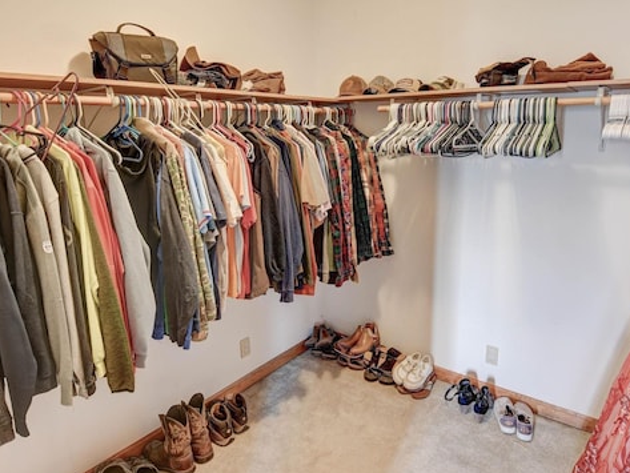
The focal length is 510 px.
(1) Can you tell how far the folded clothing on shelf located at (570, 71) is from the camera?
Solution: 8.1 ft.
(2) How long is the brown leather handbag?
Solution: 1.3 ft.
(3) real length of the folded clothing on shelf located at (570, 71)?
Solution: 1.3 ft.
